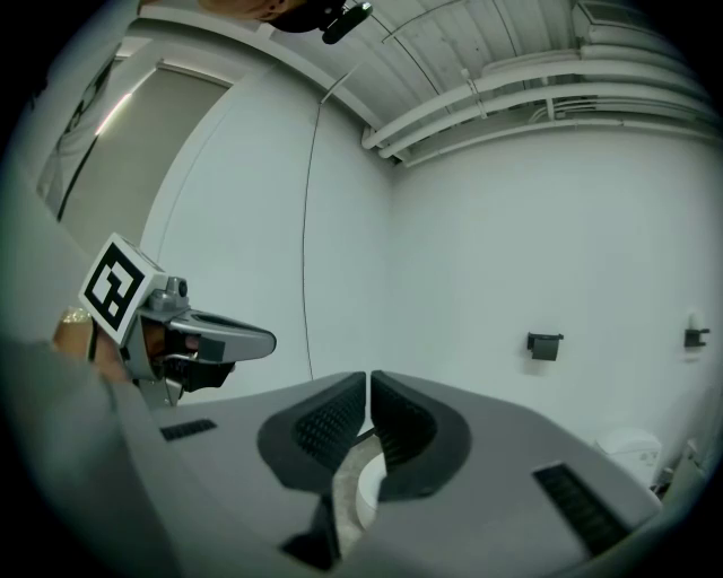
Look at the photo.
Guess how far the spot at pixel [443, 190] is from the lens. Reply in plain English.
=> 1.185 meters.
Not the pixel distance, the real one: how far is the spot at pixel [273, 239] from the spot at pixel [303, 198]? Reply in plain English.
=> That's roughly 0.313 meters.
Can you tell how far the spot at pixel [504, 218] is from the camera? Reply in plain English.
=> The depth is 0.865 meters.
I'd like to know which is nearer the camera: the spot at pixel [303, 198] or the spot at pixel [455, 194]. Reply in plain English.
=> Looks like the spot at pixel [303, 198].
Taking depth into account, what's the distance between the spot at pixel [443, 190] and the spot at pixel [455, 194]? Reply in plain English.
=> Approximately 0.121 meters.
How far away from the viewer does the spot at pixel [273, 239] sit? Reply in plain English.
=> 0.780 meters, roughly.
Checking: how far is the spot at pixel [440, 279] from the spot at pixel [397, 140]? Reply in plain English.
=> My estimate is 1.229 meters.
